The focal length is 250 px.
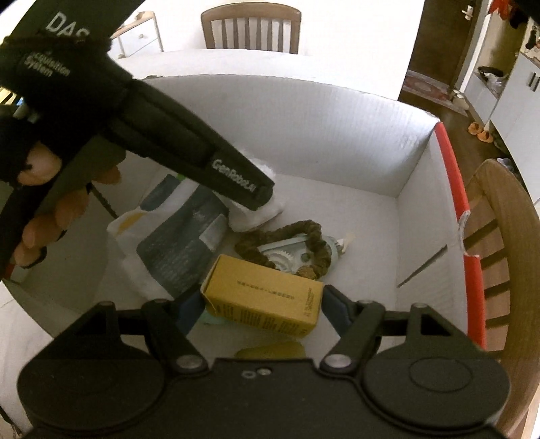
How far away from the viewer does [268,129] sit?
215 millimetres

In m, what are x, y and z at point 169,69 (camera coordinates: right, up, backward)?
(-0.205, 0.345, -0.426)

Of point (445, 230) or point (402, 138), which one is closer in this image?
point (445, 230)

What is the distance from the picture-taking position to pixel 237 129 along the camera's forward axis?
22.2 centimetres

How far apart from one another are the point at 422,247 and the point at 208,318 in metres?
0.166

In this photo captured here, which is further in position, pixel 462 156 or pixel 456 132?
pixel 456 132

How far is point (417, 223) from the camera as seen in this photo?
0.176 meters

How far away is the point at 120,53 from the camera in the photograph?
78.3 cm

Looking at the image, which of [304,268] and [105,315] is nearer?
[105,315]

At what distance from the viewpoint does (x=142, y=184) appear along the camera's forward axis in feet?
0.805

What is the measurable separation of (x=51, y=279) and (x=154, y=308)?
0.138 m

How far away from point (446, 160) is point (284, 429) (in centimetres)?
18.0

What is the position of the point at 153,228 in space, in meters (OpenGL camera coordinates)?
(-0.077, 0.002, -0.162)

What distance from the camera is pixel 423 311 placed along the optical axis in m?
0.077

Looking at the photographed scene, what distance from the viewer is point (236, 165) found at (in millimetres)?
96

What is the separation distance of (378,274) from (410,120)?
5.26 inches

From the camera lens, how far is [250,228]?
0.207 m
